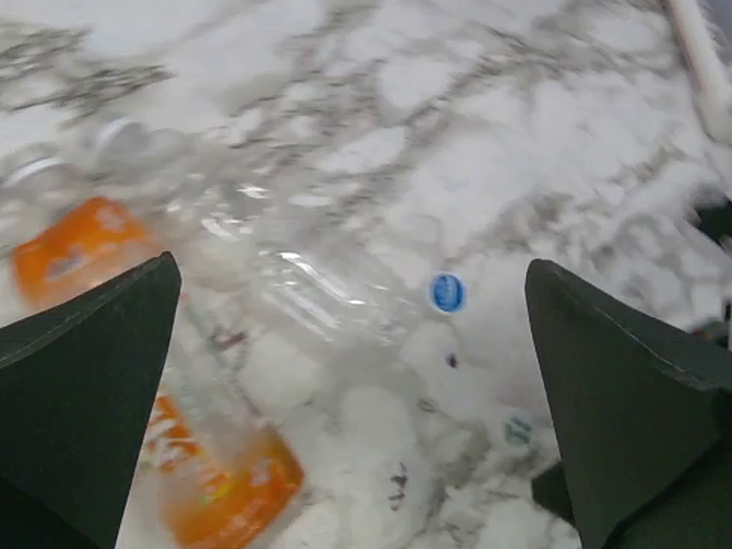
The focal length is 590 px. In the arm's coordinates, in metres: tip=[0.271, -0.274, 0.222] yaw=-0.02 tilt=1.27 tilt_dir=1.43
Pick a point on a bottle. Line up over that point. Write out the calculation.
Bottle: pixel (227, 473)
Spot straight below the gripper: (226, 360)
Gap right in the picture ≈ -0.004 m
Gap up in the picture ≈ -0.055 m
Picture right, in the arm's axes = (cos(yaw), sin(yaw)) = (cos(-0.02), sin(-0.02)) = (1.000, -0.020)
Picture up, in the arm's axes = (-sin(yaw), cos(yaw)) = (0.020, 1.000)
Move = gap right × picture right + gap up × picture up = -0.004 × (1.000, -0.020) + (-0.055) × (0.020, 1.000) = (-0.005, -0.055) m
New position = tip + move = (0.271, -0.274) + (-0.005, -0.055) = (0.266, -0.329) m
Distance to move = √((-0.005)² + (-0.055)²) = 0.055 m
Lined up before the move (within 0.02 m)? 0.055 ≥ 0.02, so no
